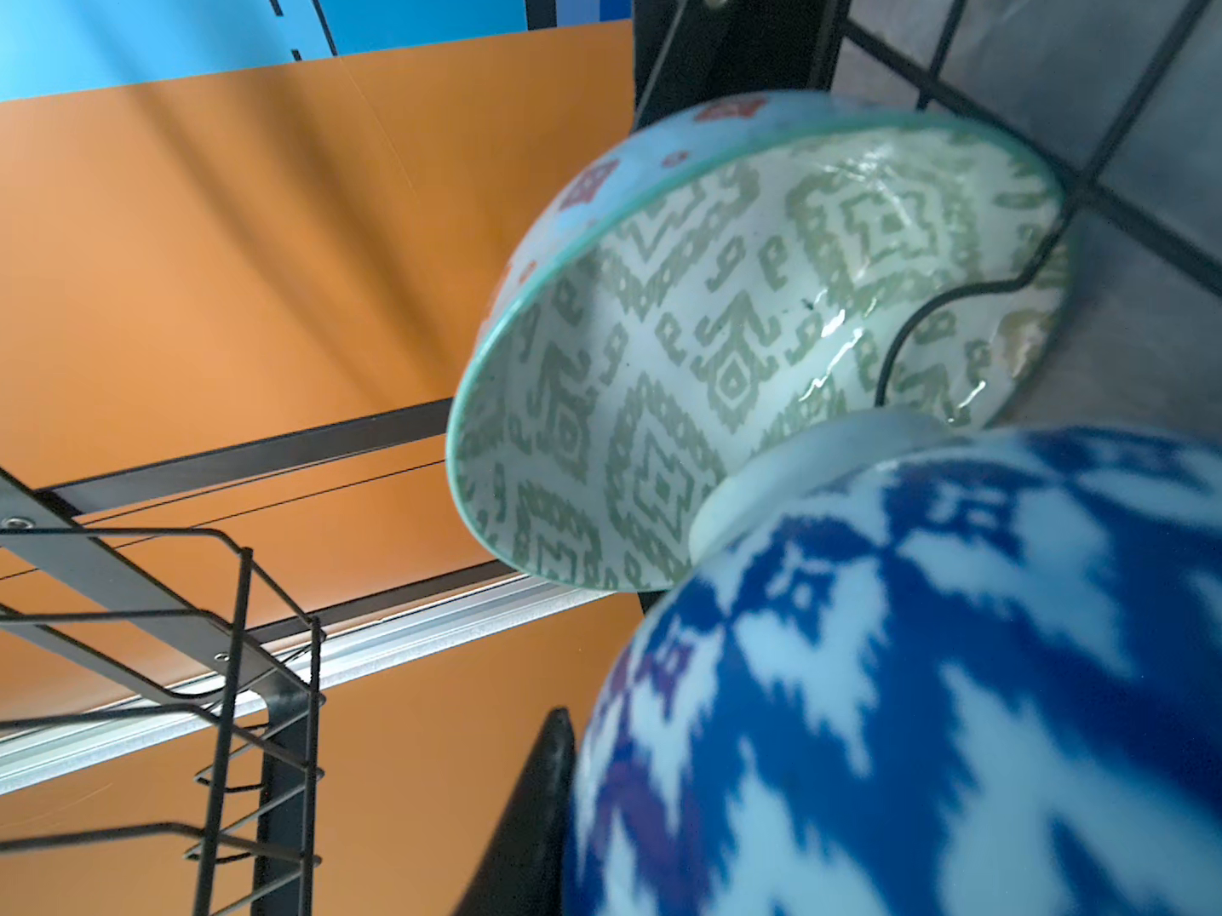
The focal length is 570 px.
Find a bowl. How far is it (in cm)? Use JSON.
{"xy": [715, 282], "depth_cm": 14.6}
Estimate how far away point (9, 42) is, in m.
0.16
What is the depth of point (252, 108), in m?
0.19
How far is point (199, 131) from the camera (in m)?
0.19
